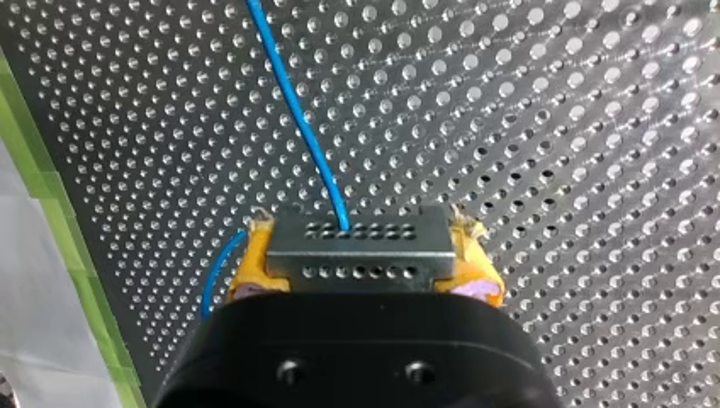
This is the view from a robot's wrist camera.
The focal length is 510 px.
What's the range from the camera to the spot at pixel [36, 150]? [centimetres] That's 48.3cm.
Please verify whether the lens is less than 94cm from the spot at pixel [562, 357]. Yep
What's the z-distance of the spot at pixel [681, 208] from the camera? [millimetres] About 318mm.
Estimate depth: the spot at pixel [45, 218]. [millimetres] 522mm, roughly.
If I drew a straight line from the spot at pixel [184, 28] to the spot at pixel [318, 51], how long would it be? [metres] Looks like 0.107m.
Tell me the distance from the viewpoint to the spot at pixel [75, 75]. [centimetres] Roughly 43.1cm.
